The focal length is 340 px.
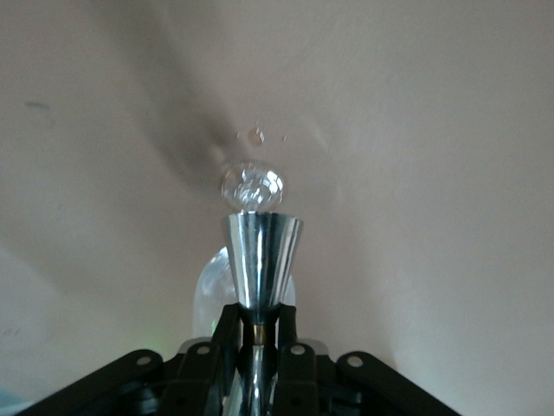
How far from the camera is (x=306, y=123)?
1.048ft

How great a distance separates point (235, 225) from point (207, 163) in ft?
0.69

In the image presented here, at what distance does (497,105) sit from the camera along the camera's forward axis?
1.025 feet

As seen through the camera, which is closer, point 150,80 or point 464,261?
point 150,80

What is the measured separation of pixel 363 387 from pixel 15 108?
14.35 inches

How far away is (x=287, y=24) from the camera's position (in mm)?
266

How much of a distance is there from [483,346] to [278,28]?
0.63 metres

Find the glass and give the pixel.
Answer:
[252, 185]

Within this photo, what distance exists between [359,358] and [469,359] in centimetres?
65.3

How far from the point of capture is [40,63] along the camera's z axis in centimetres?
27.9

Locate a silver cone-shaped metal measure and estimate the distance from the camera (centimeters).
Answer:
(260, 260), 14.3 centimeters

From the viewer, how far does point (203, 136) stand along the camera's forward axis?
0.33 meters

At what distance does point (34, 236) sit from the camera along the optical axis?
0.40 metres

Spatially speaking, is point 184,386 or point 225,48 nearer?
point 184,386

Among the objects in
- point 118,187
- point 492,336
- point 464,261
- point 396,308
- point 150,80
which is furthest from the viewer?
point 492,336

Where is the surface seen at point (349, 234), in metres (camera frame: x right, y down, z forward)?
(0.085, 0.028, 0.413)

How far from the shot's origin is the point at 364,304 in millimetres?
507

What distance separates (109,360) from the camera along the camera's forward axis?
0.59 m

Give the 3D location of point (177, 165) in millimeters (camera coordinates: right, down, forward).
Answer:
(-105, -47, 345)
